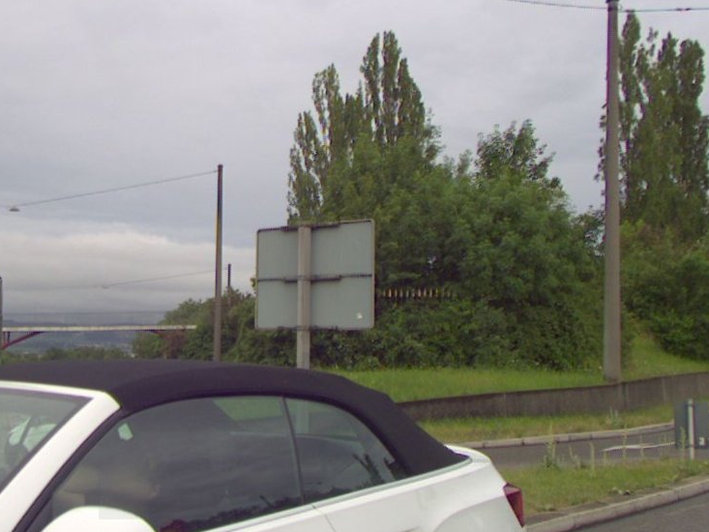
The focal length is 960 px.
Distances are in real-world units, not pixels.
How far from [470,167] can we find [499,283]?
34.8 feet

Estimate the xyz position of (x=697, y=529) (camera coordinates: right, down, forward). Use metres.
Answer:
(3.27, 2.51, 10.27)

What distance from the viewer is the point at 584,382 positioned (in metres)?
28.6

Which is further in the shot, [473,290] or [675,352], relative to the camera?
[675,352]

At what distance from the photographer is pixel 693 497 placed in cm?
1283

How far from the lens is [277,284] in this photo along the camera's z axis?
14.9 metres

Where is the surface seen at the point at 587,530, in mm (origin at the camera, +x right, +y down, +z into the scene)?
(2188, 2473, 9872)

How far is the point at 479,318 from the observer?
34144mm

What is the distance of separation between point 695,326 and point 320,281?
39810 mm

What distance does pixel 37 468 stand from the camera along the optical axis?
362cm

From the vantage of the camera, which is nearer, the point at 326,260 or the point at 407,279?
the point at 326,260

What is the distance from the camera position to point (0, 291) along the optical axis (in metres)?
15.6

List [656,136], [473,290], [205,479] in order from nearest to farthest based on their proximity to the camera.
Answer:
[205,479] → [473,290] → [656,136]

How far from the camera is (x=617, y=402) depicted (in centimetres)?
2698

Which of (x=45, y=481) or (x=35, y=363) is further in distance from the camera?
(x=45, y=481)

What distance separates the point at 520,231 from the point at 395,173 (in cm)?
751

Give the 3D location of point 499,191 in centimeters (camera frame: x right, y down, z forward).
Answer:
(479, -244, 3607)

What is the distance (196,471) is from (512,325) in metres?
31.7

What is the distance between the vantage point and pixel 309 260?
14367 mm

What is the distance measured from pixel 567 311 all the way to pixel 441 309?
4611 mm

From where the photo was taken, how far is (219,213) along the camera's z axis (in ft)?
141

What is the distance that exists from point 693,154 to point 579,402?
63.2 meters

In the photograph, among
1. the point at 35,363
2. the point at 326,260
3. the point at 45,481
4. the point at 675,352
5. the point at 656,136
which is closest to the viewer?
the point at 35,363
